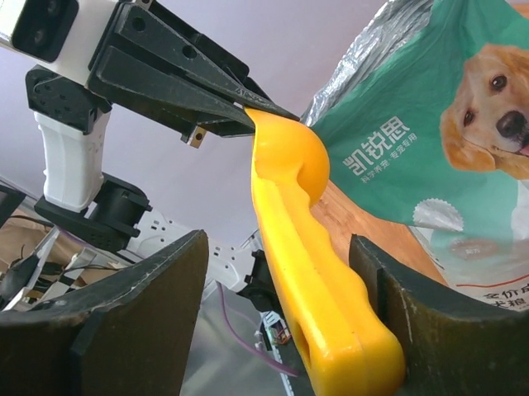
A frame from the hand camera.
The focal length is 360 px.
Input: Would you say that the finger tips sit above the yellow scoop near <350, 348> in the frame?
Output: yes
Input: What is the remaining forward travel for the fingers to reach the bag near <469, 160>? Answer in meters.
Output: 0.142 metres
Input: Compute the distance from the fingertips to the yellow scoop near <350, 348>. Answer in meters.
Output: 0.072 metres
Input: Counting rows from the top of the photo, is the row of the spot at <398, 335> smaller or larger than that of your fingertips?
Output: larger
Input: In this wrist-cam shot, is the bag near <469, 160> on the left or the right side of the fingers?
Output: right
